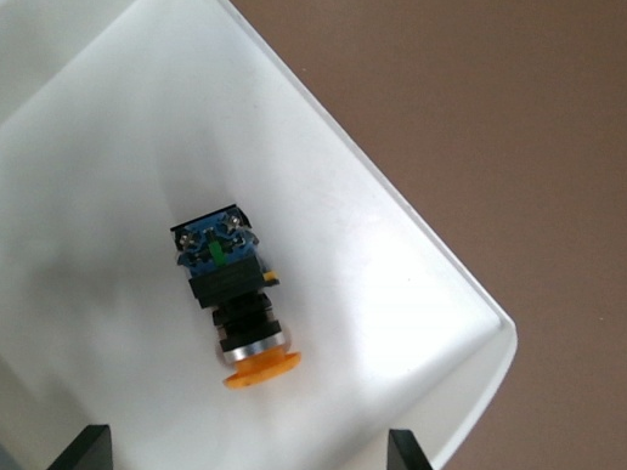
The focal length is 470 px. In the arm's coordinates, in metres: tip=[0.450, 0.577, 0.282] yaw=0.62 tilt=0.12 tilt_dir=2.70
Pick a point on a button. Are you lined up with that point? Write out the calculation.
Button: at (231, 301)
Where the gripper would land: (271, 384)
Offset right in the picture ≈ -0.015 m
Offset up in the picture ≈ 0.044 m
Picture right, in the arm's axes = (cos(yaw), sin(yaw)) = (cos(0.62), sin(0.62)) = (0.814, 0.581)
Picture up, in the arm's axes = (-sin(yaw), cos(yaw)) = (-0.581, 0.814)
Move = offset right × picture right + offset up × picture up = -0.015 × (0.814, 0.581) + 0.044 × (-0.581, 0.814) = (-0.038, 0.027) m
New position = tip + move = (0.450, 0.577) + (-0.038, 0.027) = (0.412, 0.604) m
Distance to move = √((-0.038)² + 0.027²) = 0.047 m
Lined up (within 0.02 m)? 0.047 ≥ 0.02, so no
